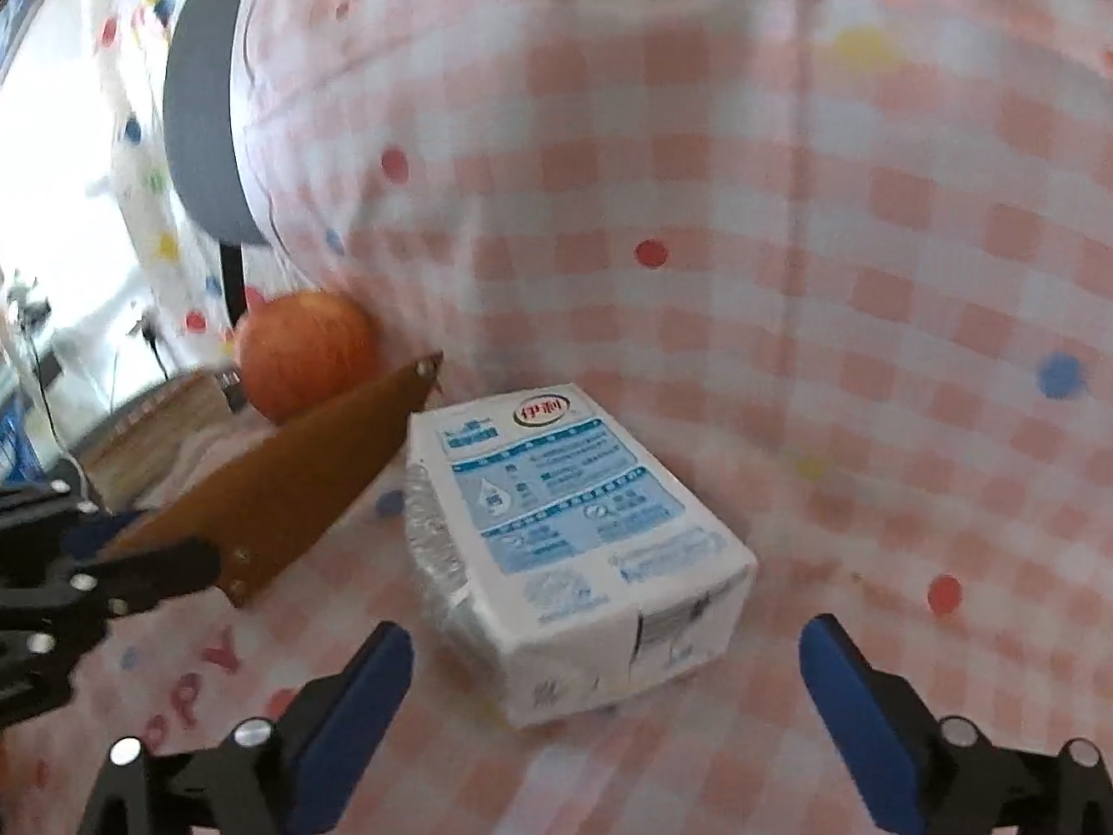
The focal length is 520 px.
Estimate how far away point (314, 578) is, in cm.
16.5
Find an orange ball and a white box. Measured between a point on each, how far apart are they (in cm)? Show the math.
Orange ball: at (306, 346), depth: about 21.5 cm
White box: at (584, 580), depth: about 11.9 cm
Offset across the image: about 16.8 cm
Depth offset = 21.5 - 11.9 = 9.6 cm
Straight-line distance = sqrt(offset across the image^2 + depth offset^2) = sqrt(16.8^2 + 9.6^2) = 19.3 cm
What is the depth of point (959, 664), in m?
0.14
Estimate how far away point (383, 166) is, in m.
0.15
